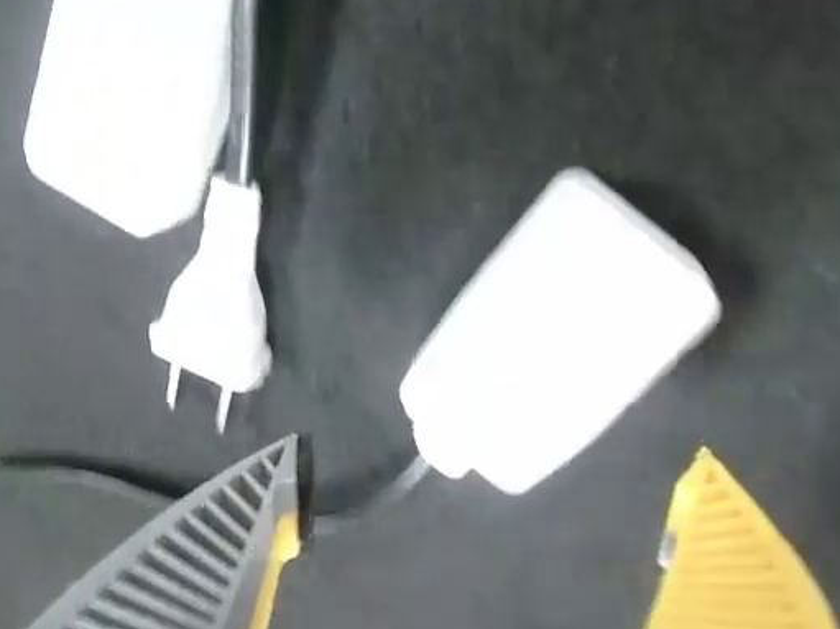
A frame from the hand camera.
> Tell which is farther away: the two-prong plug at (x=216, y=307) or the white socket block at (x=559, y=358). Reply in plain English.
Of the two-prong plug at (x=216, y=307) and the white socket block at (x=559, y=358), the more distant from the viewpoint is the two-prong plug.
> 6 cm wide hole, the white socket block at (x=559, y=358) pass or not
yep
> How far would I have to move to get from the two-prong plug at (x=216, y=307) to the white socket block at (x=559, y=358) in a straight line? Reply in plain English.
A string stretched from the two-prong plug at (x=216, y=307) to the white socket block at (x=559, y=358) would measure 6.9 cm.
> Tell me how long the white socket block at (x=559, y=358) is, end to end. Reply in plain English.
End to end, the white socket block at (x=559, y=358) spans about 6.0 cm.
